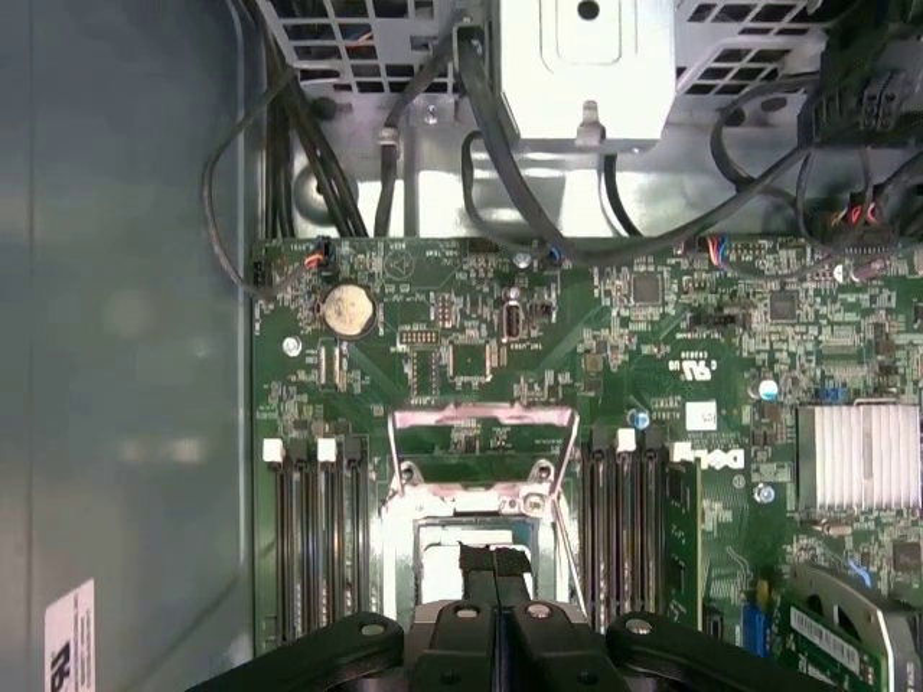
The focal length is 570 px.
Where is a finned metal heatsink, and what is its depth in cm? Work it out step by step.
Position in the image: (857, 450)
Endpoints: (858, 405), (860, 509)
Size in the image = √((860 - 858)² + (509 - 405)²) = 104 px
True size ≈ 4.2 cm
Distance = focal length × true size / size in the image = 570 × 4.2 / 104 = 23.0 cm
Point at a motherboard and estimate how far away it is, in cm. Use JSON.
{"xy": [674, 428], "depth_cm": 23.8}
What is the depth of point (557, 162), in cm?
25.2
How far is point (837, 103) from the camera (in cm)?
17.7
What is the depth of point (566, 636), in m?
0.101
